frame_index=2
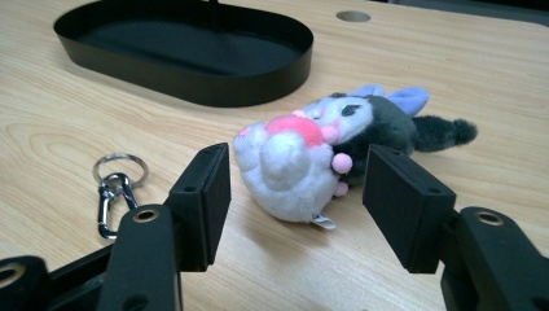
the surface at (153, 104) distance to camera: 245 millimetres
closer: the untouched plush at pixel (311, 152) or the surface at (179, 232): The surface at (179, 232)
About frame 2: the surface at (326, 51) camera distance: 321 millimetres
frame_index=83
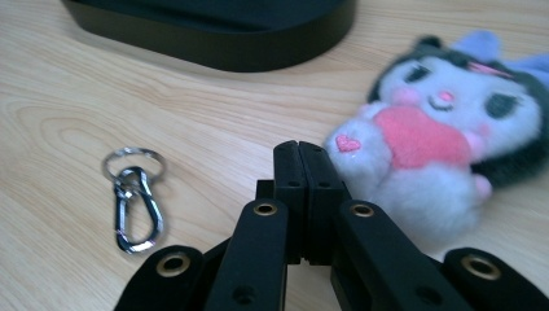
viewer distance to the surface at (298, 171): 87 millimetres
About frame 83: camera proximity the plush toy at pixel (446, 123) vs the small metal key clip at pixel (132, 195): The plush toy
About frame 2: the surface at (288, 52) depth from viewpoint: 314 millimetres
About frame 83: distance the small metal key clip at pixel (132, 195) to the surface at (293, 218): 99 millimetres
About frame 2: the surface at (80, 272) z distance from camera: 63 millimetres
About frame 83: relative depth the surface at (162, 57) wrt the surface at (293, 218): 141 millimetres
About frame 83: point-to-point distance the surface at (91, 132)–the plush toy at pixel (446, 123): 198 millimetres
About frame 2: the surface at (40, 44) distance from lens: 337 millimetres
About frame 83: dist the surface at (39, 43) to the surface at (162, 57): 138 millimetres
